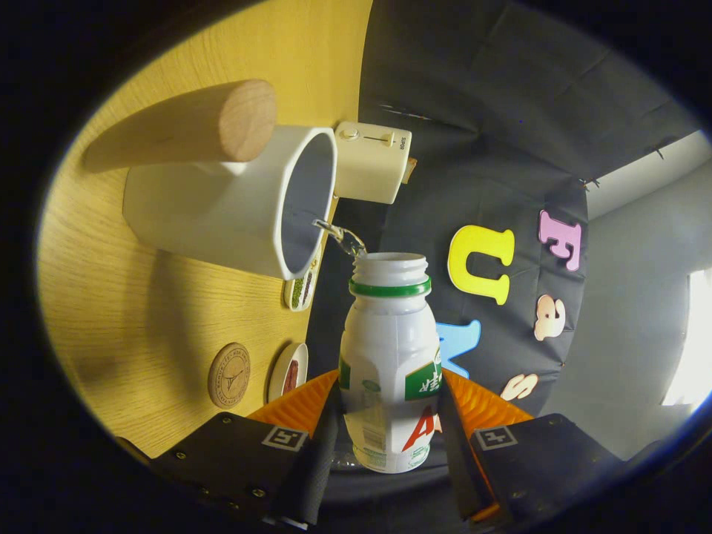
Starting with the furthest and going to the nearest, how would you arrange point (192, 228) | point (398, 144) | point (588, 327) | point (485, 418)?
point (588, 327) > point (398, 144) > point (192, 228) > point (485, 418)

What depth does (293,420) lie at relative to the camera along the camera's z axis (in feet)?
0.276

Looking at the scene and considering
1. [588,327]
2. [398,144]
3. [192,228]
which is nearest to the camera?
[192,228]

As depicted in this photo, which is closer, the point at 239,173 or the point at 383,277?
the point at 239,173

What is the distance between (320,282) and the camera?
868 millimetres

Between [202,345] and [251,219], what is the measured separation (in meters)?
0.203

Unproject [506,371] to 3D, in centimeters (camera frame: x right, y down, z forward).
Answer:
(66.4, 54.8, 84.6)

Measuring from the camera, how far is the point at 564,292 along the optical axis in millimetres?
912

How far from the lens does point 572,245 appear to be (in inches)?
37.11

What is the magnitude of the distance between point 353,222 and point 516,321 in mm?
852

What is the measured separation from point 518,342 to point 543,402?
1.802ft

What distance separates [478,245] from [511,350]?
0.568m

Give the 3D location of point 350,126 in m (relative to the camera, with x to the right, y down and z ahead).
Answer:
(-0.030, -0.404, 0.517)

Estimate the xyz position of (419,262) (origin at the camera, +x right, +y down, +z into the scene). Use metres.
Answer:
(0.028, -0.003, 0.104)

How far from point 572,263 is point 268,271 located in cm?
145.1

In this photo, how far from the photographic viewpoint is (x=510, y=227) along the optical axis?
0.932m

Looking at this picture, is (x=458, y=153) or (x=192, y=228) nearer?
(x=192, y=228)

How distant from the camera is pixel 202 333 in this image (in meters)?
0.206

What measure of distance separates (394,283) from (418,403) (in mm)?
70

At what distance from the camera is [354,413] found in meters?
0.110

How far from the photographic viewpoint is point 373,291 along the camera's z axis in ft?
0.336

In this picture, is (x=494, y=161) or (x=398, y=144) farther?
(x=494, y=161)

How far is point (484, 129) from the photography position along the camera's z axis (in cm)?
86.7
